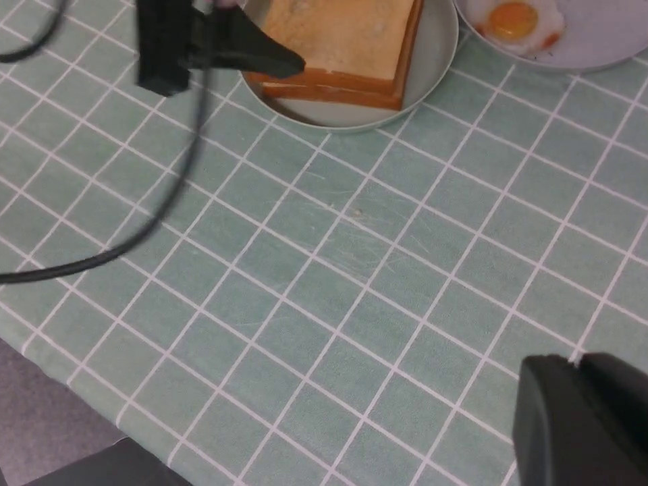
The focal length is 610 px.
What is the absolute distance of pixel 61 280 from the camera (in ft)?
1.576

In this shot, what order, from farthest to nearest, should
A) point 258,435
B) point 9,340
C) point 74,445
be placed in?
point 74,445, point 9,340, point 258,435

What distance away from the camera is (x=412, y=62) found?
518 mm

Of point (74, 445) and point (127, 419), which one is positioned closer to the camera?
point (127, 419)

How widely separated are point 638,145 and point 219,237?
0.330 meters

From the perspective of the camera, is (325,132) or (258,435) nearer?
(258,435)

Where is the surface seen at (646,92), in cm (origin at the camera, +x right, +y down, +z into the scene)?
(25.5, -11.9, 48.8)

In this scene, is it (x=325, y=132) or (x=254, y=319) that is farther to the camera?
(x=325, y=132)

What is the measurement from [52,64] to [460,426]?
471mm

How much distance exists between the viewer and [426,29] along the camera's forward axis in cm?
52.8

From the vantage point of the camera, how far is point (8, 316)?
1.553 ft

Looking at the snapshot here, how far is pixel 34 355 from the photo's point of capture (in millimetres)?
460

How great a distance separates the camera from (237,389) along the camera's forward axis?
43.2cm

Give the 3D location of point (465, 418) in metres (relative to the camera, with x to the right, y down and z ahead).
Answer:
(0.094, 0.118, 0.408)

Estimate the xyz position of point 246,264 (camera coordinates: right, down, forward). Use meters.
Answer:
(-0.059, 0.016, 0.468)

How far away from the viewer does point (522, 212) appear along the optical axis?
460mm

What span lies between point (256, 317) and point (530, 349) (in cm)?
19.5

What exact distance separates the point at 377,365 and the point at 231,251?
0.143 metres

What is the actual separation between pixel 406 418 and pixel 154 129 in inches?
12.42

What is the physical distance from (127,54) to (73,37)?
60mm

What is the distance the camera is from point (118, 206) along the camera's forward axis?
0.500 m

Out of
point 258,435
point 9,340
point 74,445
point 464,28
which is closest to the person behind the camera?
point 258,435

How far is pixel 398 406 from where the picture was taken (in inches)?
16.37
